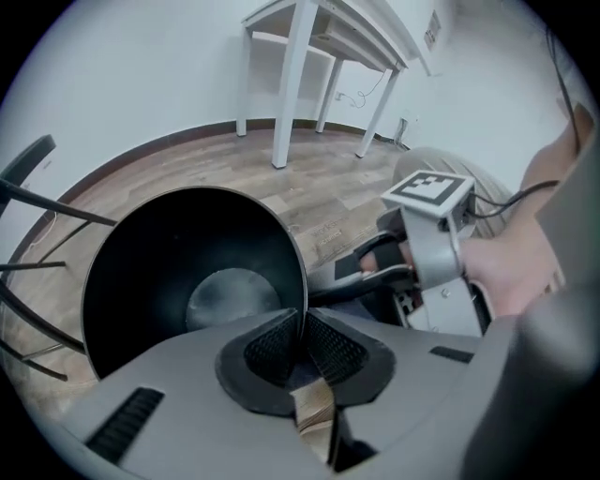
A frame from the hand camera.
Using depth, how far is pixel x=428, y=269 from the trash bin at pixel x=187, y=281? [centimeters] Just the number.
23.7
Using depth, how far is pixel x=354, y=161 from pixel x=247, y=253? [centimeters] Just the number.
102.2
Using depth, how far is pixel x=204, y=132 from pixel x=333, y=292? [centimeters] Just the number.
118.3
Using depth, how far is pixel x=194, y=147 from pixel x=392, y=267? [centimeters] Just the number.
106.8
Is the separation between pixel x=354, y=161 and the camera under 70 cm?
Nope.
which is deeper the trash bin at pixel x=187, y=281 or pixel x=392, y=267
trash bin at pixel x=187, y=281
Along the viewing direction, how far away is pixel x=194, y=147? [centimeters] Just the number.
64.7
